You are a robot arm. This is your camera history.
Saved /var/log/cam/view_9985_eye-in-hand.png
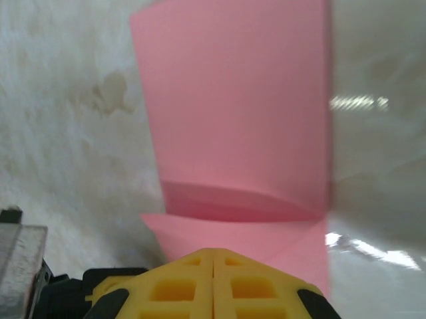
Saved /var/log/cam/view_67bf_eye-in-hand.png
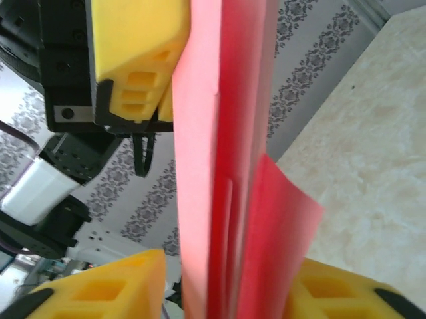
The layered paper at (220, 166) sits 61 mm from the camera.
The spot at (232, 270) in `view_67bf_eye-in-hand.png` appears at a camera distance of 68 mm.
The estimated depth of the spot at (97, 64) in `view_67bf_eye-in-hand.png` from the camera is 73 mm.
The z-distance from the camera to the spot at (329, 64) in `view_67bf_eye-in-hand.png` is 701 mm.
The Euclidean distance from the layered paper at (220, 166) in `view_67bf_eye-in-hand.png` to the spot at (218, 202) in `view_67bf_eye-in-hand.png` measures 9 mm.
